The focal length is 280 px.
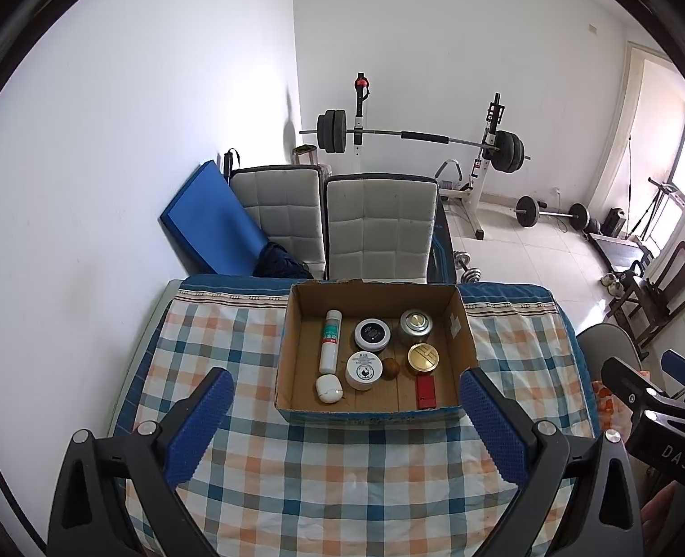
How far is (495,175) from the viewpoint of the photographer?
218.1cm

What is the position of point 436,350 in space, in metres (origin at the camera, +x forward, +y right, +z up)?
(0.526, 0.191, -0.146)

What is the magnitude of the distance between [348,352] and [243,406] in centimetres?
24.2

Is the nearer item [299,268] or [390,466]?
[390,466]

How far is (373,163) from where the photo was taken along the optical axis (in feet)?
7.296

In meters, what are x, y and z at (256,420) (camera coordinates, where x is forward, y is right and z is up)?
(0.458, -0.164, -0.270)

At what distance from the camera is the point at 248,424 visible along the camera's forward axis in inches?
17.79

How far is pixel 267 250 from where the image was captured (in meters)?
1.102

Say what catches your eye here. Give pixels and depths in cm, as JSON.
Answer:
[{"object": "checked worktop", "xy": [324, 473], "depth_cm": 39.0}, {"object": "white tube", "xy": [329, 341], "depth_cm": 54.1}, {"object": "gold-lidded tin", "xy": [423, 357], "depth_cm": 51.6}]

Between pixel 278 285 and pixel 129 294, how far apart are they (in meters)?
0.416

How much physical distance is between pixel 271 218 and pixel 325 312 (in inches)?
25.02

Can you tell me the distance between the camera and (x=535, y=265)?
5.887ft

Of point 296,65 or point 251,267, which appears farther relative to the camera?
point 296,65

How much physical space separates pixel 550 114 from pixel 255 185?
251.3cm

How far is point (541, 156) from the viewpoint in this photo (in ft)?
6.290

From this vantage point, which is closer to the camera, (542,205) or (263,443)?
(263,443)

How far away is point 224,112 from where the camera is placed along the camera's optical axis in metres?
0.911

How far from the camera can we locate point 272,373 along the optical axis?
0.530 meters
